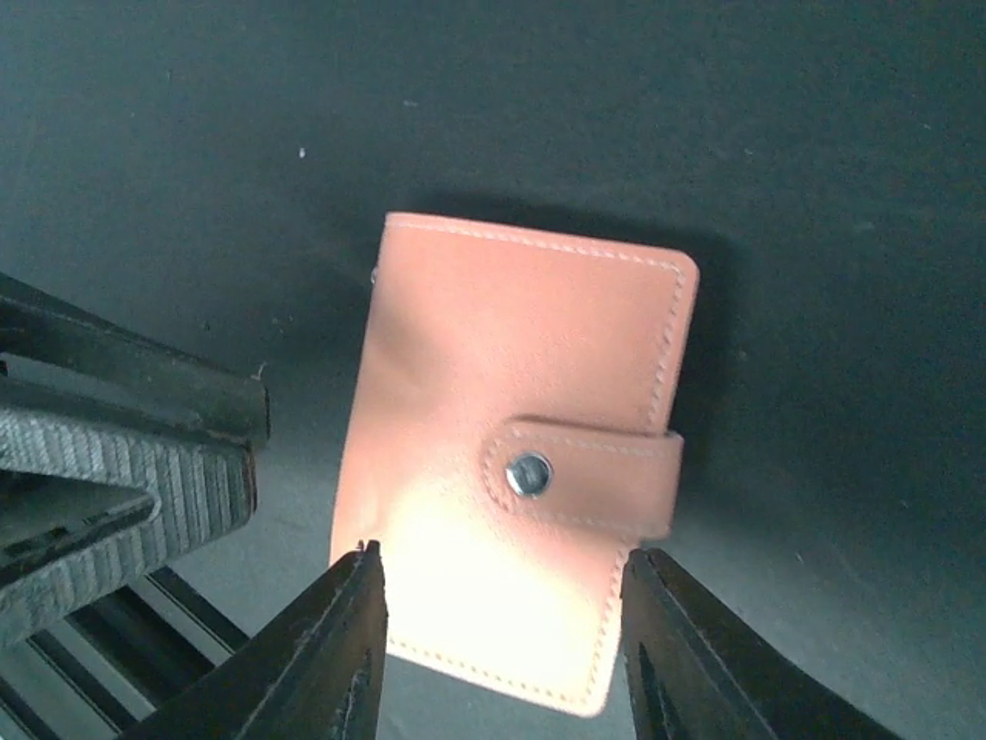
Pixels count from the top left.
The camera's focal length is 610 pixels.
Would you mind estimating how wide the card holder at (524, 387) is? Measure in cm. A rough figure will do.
8
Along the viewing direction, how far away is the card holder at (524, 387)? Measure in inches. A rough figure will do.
5
